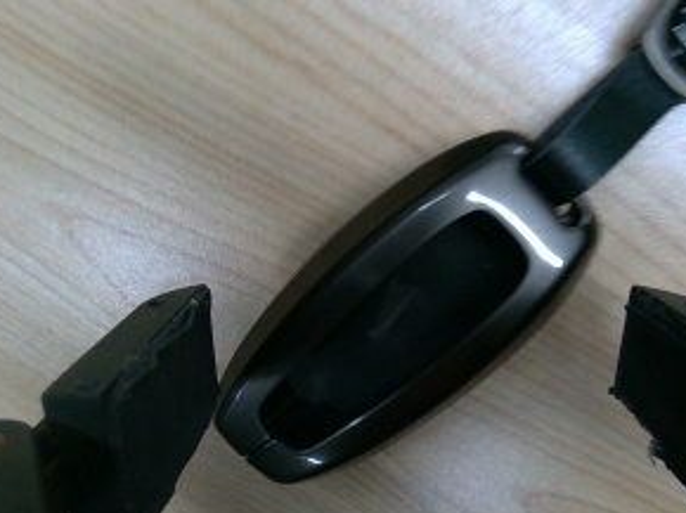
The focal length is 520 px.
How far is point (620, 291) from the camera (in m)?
0.111
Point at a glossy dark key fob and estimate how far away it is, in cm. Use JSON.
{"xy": [429, 284], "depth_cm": 9.8}
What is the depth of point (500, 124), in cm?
10.4
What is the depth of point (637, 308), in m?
0.085
